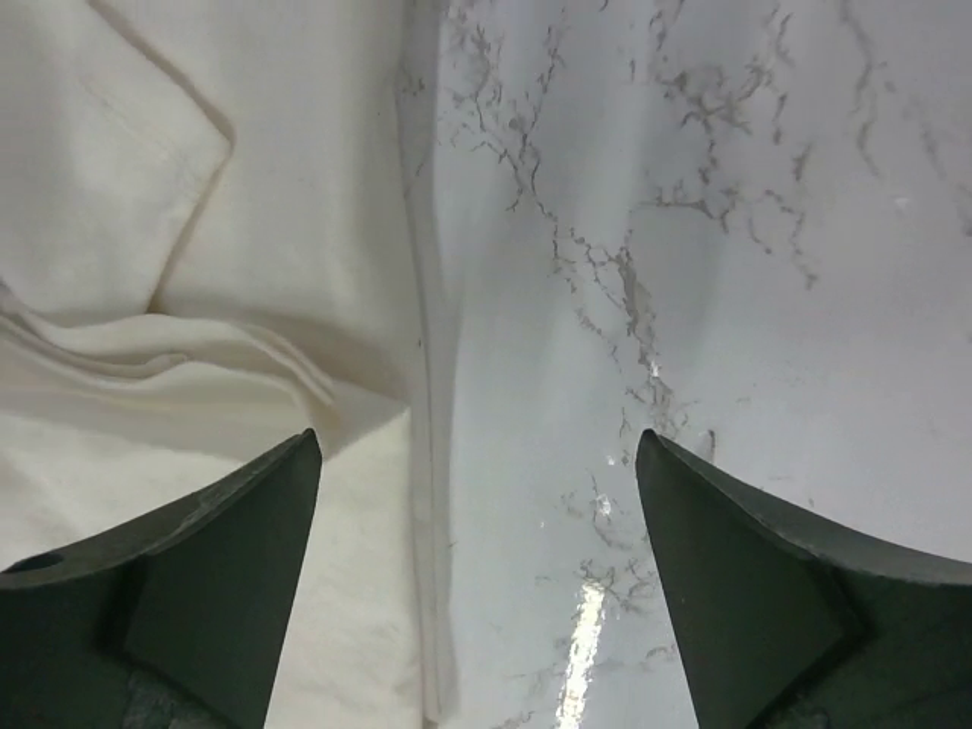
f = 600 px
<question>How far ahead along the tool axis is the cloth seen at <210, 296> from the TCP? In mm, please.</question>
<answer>Still 60 millimeters.</answer>
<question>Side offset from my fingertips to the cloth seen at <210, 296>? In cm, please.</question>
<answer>Close to 8.5 centimeters left.</answer>
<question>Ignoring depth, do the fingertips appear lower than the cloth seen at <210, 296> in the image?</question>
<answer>Yes.</answer>
